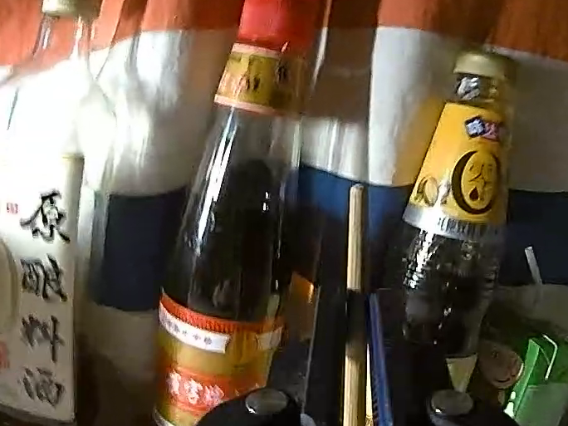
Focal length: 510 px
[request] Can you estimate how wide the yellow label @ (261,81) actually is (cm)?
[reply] Approximately 3.5 centimeters.
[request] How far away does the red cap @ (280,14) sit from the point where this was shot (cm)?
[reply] Approximately 21.9 centimeters.
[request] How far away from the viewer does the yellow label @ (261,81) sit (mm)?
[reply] Approximately 217 millimeters.
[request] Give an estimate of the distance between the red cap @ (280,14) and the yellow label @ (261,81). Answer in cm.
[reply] Approximately 3.2 centimeters.
